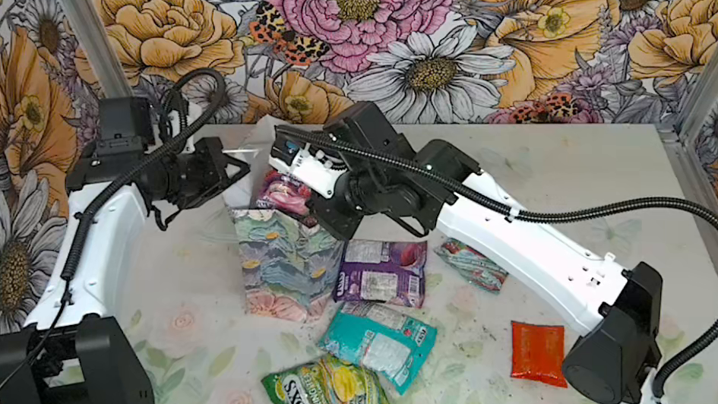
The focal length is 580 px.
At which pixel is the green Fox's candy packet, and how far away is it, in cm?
(330, 398), 84.1 cm
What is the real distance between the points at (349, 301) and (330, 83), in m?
0.465
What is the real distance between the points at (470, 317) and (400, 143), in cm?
44.6
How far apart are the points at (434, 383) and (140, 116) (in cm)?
57.1
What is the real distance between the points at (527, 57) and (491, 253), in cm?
68.1
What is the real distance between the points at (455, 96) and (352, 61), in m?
0.231
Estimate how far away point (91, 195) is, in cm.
57.6
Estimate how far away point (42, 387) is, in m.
0.493
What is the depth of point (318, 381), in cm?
85.5
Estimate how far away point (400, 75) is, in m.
1.171
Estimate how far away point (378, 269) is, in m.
0.981
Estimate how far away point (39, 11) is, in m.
0.935
